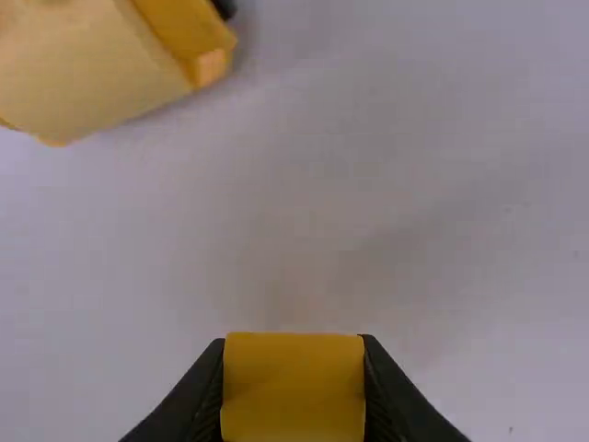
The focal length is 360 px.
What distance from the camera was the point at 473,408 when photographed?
5.98 inches

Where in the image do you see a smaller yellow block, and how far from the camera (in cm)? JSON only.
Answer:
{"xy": [293, 388], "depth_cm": 7.8}

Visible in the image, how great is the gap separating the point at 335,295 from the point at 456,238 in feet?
0.145

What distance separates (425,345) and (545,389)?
57 millimetres

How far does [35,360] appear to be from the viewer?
0.145 meters

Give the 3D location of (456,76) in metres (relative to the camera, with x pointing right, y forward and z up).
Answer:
(0.042, 0.094, 0.039)

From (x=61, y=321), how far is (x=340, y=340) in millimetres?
112

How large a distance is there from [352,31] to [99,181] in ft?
0.277

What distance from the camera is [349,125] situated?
100 millimetres

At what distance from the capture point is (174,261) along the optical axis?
0.122 meters

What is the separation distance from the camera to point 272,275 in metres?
0.124

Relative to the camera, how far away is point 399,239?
0.116 metres

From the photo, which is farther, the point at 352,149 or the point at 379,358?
the point at 352,149

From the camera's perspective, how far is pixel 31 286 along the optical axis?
0.128m

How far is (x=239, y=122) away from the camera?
0.331ft

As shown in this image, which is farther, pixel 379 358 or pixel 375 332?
pixel 375 332

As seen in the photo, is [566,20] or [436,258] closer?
[566,20]

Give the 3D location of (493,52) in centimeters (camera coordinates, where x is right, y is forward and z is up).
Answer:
(5.1, 9.1, 4.4)
